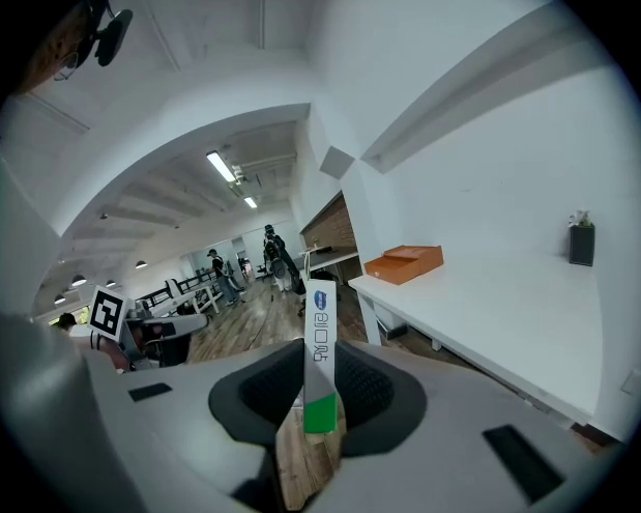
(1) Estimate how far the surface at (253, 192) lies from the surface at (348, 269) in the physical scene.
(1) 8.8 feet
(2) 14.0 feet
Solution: 2
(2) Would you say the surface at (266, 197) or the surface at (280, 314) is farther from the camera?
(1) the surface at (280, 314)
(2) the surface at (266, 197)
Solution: 2
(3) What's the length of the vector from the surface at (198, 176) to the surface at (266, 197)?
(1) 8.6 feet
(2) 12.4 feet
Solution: 1
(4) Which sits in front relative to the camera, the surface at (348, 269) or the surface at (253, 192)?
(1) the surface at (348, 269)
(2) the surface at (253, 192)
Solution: 1
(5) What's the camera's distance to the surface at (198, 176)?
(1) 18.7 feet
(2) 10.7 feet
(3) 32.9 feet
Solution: 2
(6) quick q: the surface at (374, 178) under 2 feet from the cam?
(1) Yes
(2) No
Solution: 2
